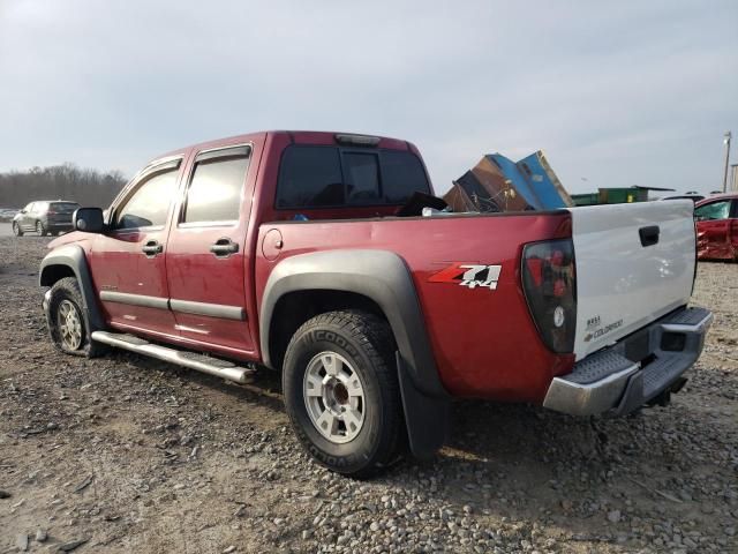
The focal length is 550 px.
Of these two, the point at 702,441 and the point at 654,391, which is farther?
the point at 702,441

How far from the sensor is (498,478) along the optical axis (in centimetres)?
295

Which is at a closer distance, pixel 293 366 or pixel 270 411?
pixel 293 366

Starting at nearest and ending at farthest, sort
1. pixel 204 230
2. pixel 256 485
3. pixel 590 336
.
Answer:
pixel 590 336, pixel 256 485, pixel 204 230

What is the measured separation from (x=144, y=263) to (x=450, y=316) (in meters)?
2.77

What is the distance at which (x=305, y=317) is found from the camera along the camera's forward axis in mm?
3445

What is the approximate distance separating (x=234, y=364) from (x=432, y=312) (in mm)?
2001

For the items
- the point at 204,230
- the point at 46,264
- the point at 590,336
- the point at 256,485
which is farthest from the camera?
the point at 46,264

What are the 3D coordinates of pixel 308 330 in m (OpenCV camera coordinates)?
(-0.34, 0.30, 3.02)

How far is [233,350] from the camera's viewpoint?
12.0ft

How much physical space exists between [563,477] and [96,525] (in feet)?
7.75

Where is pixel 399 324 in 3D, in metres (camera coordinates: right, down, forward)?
(0.15, 0.23, 2.64)

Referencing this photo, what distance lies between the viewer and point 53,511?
2.69 metres

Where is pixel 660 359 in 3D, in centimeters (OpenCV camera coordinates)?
(162, 46, 304)

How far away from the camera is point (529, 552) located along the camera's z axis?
2340mm

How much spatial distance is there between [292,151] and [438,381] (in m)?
1.84

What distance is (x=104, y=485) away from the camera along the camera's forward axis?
2.93 m

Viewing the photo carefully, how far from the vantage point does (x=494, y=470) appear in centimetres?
303

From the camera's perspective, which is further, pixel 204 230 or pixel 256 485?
pixel 204 230

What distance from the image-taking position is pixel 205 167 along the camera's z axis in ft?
12.9

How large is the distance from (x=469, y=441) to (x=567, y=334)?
1.36 meters

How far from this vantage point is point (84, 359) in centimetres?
521

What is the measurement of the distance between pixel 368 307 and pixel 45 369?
3.50m
